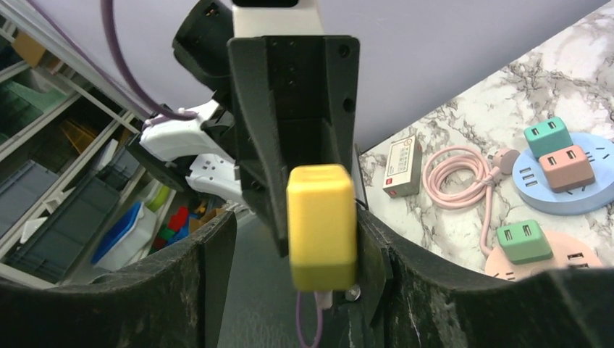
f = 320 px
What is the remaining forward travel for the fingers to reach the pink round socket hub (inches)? Around 2.3 in.
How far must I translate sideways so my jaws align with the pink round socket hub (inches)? Right 11.2 in.
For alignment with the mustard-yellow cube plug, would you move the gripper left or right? Right.
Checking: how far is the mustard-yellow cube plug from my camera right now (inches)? Around 5.1 in.
